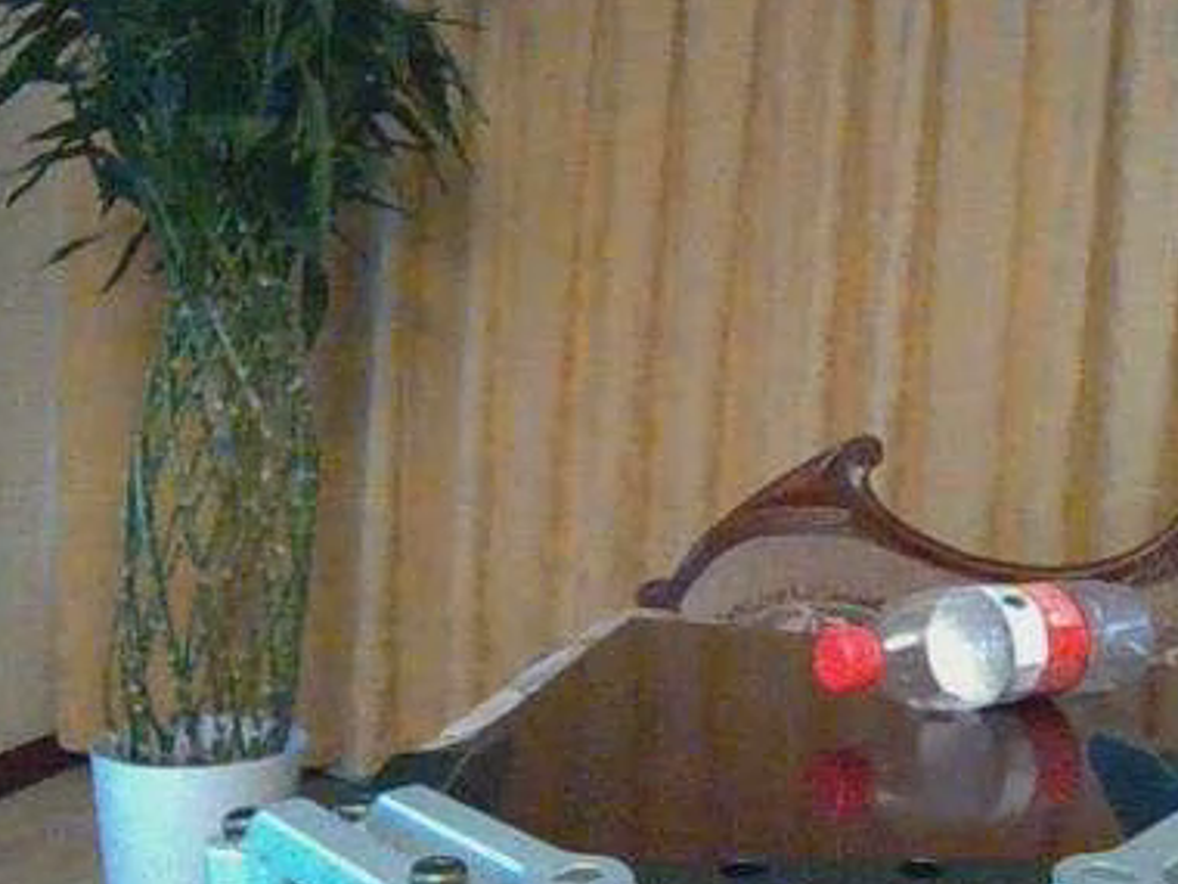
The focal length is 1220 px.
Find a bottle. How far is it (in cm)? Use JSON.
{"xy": [956, 643], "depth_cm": 62.8}
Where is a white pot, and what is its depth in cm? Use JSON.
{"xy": [162, 814], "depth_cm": 185.9}
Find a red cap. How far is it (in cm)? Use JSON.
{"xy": [844, 649], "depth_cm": 57.5}
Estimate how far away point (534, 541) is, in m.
2.589
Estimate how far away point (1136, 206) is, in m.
2.351
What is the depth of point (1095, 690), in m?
0.658
